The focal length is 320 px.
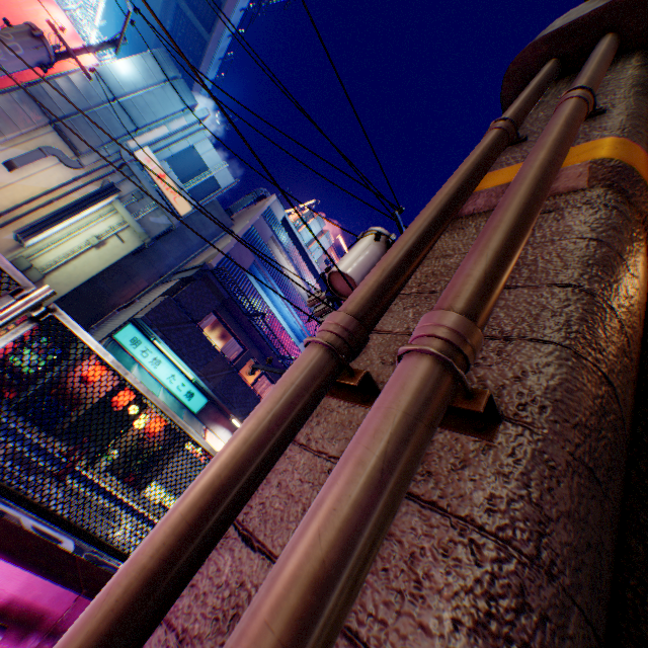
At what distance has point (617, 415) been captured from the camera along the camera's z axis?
4.38 ft

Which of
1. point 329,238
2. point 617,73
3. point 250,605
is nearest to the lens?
point 250,605

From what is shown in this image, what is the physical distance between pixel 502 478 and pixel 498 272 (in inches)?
30.4

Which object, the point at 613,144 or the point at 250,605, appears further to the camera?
the point at 613,144

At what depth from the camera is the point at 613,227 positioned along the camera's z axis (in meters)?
1.78

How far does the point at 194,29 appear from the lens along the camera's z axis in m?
25.9

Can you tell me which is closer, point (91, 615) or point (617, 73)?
point (91, 615)

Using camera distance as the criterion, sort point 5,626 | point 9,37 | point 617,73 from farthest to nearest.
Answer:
point 9,37
point 617,73
point 5,626

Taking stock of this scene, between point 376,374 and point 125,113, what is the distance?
16.0 meters

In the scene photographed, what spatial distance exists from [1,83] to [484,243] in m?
16.2

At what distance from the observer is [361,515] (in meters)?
0.80

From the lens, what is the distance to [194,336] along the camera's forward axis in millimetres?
12203

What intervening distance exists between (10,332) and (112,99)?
1451 centimetres

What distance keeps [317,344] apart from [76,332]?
7.59ft

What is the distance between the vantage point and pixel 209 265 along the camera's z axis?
41.1 feet

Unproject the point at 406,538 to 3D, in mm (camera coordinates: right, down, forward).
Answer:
(260, 674, 1021)

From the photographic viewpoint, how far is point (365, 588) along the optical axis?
0.97 meters

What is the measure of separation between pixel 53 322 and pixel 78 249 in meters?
3.85

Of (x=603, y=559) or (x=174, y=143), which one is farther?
(x=174, y=143)

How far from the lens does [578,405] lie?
3.85ft

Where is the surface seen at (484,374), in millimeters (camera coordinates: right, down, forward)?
(670, 209, 1353)

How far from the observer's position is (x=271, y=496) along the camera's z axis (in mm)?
1407

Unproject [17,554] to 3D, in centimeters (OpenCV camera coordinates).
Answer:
(-200, 151, 212)
